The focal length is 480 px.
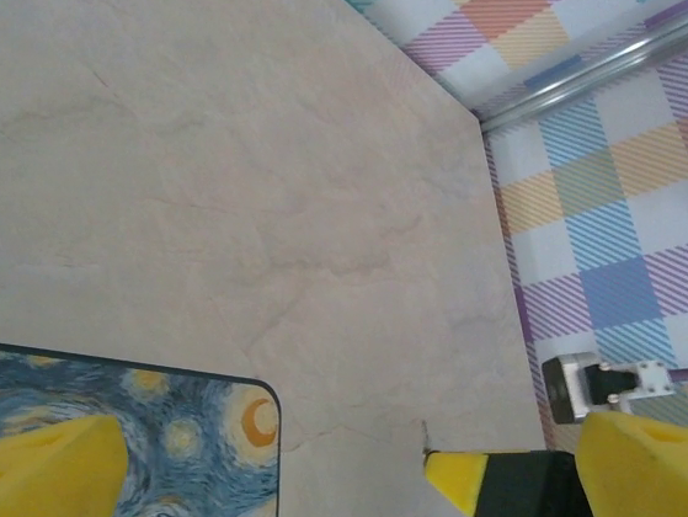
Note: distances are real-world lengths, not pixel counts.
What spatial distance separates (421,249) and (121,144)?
12.79 inches

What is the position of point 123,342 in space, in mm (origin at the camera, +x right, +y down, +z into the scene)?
(-113, 43, 248)

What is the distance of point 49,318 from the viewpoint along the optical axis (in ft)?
0.736

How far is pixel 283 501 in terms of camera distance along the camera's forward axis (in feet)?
0.966

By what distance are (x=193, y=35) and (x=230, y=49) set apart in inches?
1.32

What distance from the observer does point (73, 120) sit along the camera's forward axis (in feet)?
0.854

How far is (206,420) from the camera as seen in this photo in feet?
0.615

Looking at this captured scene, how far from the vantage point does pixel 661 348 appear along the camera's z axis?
63.4 centimetres

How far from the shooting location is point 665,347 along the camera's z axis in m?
0.632

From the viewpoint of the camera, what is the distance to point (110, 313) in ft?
0.808

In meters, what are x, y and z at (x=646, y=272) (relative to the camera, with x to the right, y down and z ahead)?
(0.420, 0.020, 0.663)

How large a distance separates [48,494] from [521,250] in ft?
2.599

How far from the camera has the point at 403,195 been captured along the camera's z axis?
1.717 ft

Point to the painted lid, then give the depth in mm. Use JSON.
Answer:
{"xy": [192, 433], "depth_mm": 182}

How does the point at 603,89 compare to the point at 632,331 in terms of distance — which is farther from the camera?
the point at 603,89

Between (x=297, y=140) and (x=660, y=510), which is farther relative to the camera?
(x=297, y=140)

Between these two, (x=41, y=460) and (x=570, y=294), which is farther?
(x=570, y=294)

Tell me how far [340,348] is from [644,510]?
30.5 cm
